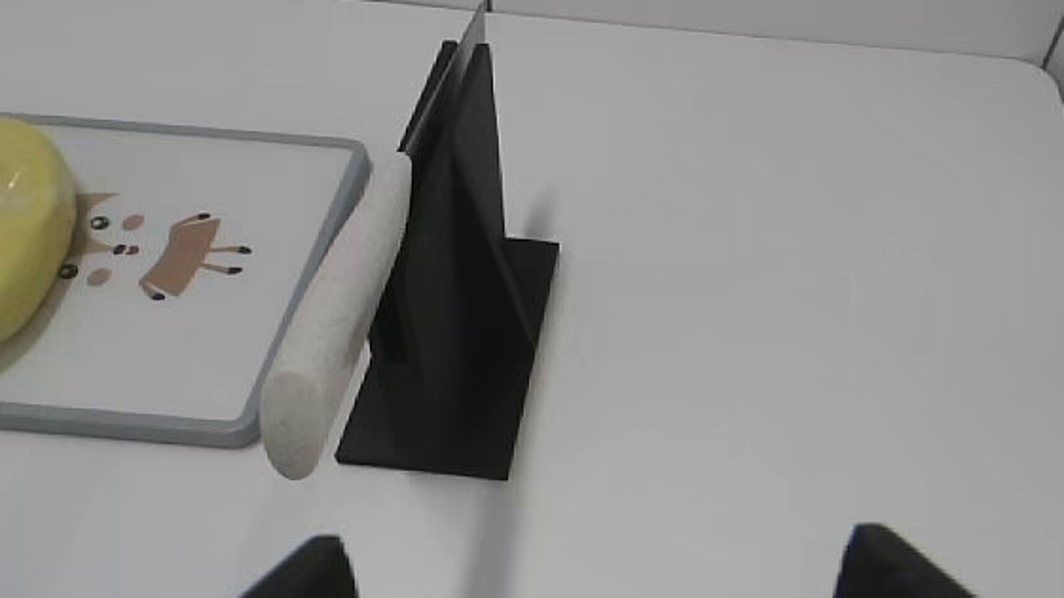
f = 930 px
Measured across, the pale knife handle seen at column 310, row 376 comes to 2 centimetres.
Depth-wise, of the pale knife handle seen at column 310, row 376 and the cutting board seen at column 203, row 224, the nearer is the pale knife handle.
